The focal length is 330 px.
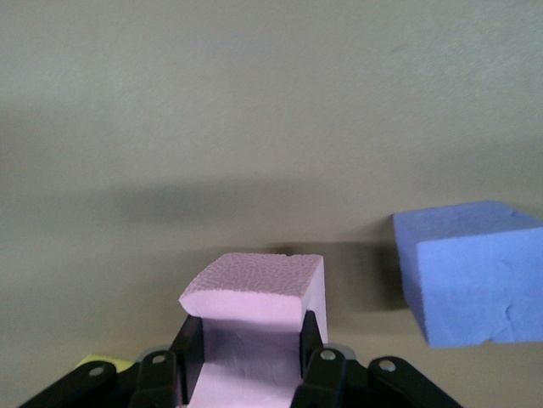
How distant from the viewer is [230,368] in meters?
0.14

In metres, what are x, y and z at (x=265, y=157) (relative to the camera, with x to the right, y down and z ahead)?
(-0.005, -0.032, 0.221)

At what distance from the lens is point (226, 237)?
0.24 m

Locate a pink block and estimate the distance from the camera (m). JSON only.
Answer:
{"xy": [255, 293], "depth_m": 0.137}

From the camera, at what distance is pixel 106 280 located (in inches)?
10.39

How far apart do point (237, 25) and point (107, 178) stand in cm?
14.4

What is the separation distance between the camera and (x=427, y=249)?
159mm

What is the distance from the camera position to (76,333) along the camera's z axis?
281mm

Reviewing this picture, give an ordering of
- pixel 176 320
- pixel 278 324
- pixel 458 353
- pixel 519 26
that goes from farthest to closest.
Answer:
1. pixel 176 320
2. pixel 458 353
3. pixel 519 26
4. pixel 278 324

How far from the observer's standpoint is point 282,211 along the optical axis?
0.745 feet

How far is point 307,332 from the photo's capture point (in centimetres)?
13.5

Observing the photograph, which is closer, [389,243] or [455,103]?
[455,103]

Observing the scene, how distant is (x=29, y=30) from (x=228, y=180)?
0.18 meters

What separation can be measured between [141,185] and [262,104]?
0.352 ft

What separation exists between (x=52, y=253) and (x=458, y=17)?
33.3cm

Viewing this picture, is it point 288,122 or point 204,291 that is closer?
point 204,291

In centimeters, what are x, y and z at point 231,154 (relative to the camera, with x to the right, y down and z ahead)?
(-2.9, -3.5, 22.5)

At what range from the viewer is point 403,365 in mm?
107
